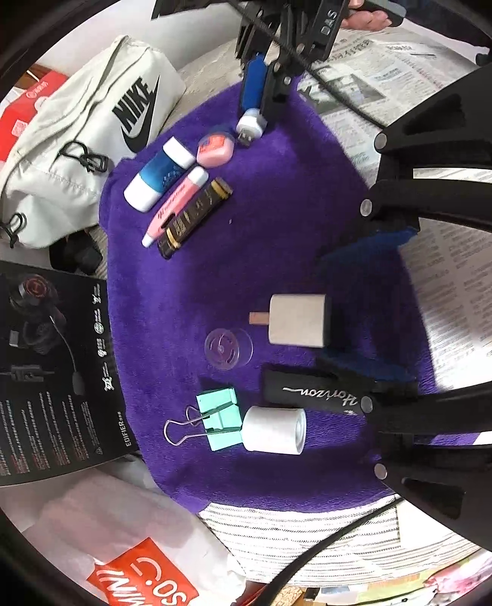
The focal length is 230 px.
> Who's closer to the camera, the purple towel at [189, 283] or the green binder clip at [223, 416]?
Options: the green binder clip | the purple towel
the green binder clip
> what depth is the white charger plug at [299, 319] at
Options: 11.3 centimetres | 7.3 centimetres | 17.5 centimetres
11.3 centimetres
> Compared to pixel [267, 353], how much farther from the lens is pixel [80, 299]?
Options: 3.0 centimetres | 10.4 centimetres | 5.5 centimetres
5.5 centimetres
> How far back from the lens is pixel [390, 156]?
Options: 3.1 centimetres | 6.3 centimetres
6.3 centimetres
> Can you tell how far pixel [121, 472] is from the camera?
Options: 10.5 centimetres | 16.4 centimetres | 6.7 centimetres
16.4 centimetres
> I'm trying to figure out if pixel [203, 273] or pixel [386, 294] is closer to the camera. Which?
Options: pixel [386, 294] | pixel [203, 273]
pixel [386, 294]
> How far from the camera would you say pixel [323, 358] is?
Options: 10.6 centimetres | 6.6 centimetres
10.6 centimetres
